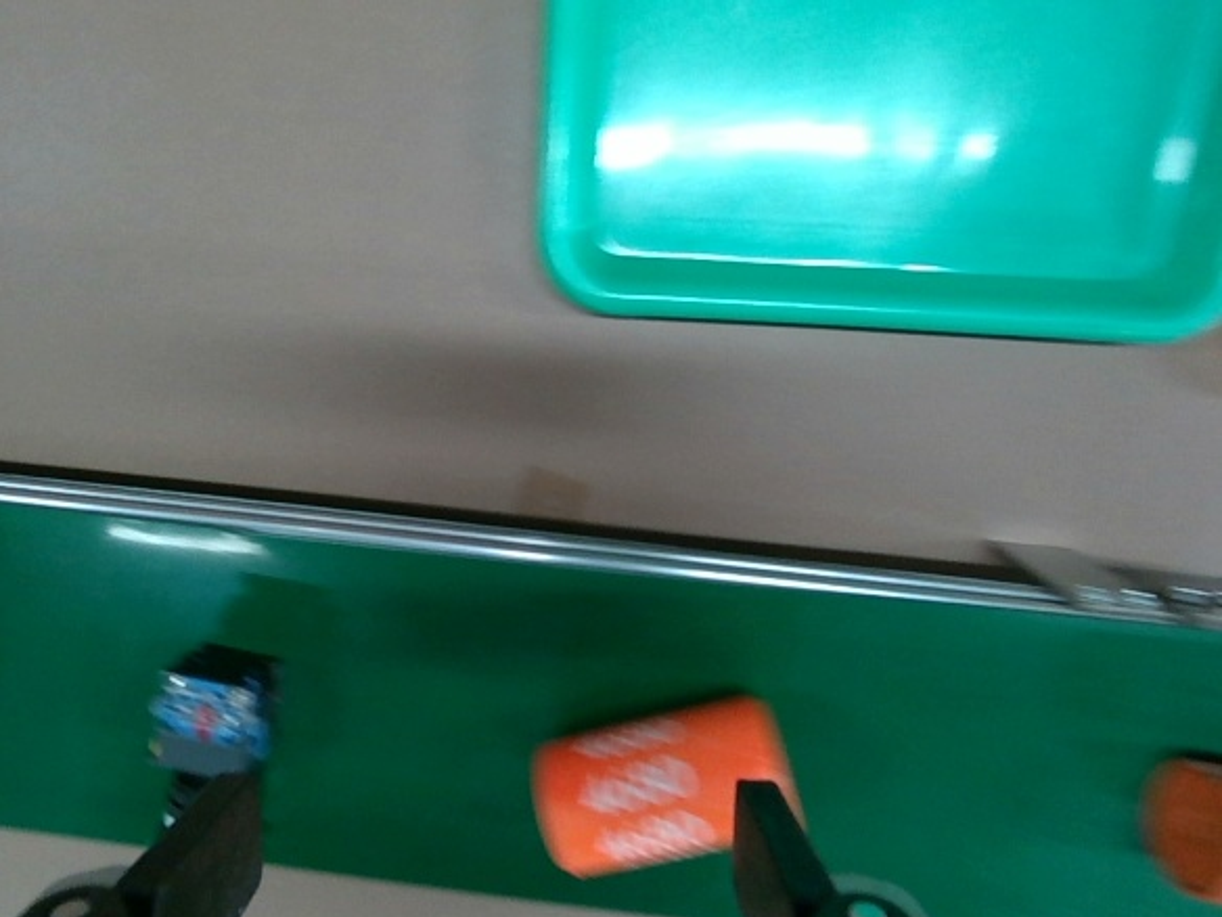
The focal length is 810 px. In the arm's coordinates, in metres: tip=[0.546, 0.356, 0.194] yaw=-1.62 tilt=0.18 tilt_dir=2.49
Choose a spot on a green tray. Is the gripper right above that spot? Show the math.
Green tray: pixel (925, 166)
Spot straight below the gripper: (560, 580)
Offset right in the image: about 0.133 m
Offset up in the image: about 0.145 m
Image right, in the arm's axes = (cos(yaw), sin(yaw)) = (cos(-1.62), sin(-1.62)) = (-0.049, -0.999)
Image up, in the arm's axes = (-sin(yaw), cos(yaw)) = (0.999, -0.049)
Move = offset right * image right + offset up * image up = 0.133 * (-0.049, -0.999) + 0.145 * (0.999, -0.049) = (0.138, -0.140) m
New position = tip + move = (0.546, 0.356) + (0.138, -0.140) = (0.684, 0.216) m
Distance to move = sqrt(0.138^2 + (-0.140)^2) = 0.197 m
Lined up (within 0.02 m)? 0.197 >= 0.02, so no
